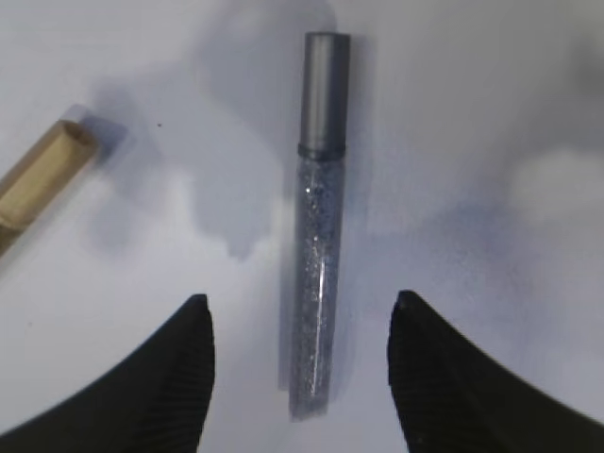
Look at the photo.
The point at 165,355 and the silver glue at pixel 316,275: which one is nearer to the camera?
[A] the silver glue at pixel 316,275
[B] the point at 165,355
[B]
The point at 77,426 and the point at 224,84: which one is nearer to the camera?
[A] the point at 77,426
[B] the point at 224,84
[A]
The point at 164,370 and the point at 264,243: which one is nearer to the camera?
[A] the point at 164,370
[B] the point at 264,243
[A]
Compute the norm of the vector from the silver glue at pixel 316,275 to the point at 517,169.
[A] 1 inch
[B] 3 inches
[B]
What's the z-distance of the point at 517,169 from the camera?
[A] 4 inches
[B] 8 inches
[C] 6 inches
[C]
